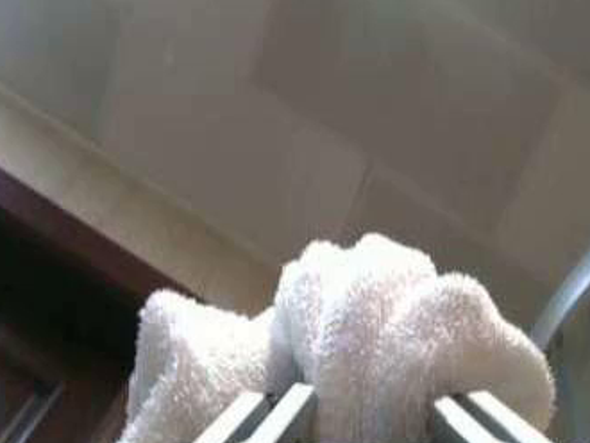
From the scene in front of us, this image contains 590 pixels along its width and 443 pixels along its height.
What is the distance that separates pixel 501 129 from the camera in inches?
44.71

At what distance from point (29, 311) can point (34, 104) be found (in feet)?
1.386

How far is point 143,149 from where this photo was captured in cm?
136.4

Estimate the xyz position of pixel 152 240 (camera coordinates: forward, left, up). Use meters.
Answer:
(1.287, 0.307, -0.028)

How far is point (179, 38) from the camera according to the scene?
4.114 ft

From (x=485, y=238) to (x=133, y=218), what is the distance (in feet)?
2.523

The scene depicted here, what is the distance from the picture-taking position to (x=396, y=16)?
3.686 feet

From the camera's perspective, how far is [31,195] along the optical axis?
47.12 inches

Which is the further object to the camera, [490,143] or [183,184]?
[183,184]

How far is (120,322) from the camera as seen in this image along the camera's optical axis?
3.791ft

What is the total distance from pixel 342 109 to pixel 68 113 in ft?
2.153

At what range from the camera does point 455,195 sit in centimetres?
120.3

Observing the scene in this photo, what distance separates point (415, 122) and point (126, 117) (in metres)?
0.659

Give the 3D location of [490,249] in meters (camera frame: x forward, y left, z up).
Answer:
(1.218, -0.420, -0.042)

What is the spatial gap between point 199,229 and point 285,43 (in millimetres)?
388

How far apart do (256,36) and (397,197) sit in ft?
1.291

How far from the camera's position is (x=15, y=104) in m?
1.406

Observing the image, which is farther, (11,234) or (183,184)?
(183,184)

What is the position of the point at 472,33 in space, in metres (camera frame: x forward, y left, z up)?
(1.094, -0.347, 0.276)

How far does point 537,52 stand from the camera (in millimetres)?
1074
